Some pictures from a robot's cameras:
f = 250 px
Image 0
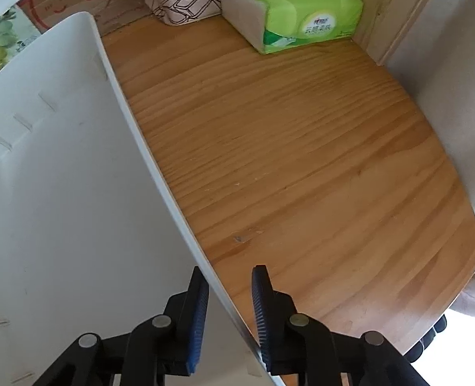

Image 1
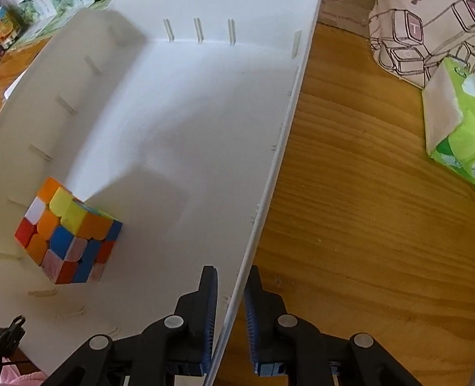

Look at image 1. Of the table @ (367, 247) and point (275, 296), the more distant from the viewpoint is the table @ (367, 247).
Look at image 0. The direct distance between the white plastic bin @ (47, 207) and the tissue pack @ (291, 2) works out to 30.4 centimeters.
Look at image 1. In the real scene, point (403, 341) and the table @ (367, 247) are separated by 10.2 centimeters, point to point.
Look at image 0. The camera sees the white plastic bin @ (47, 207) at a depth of 18.4 centimeters.
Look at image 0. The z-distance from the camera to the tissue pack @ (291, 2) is 18.1 centimeters.
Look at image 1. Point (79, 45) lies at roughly 19.7 centimeters from the camera.
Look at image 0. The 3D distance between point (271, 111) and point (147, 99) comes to 12.9 centimeters.
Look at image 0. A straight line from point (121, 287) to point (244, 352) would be 11.2 centimeters long.
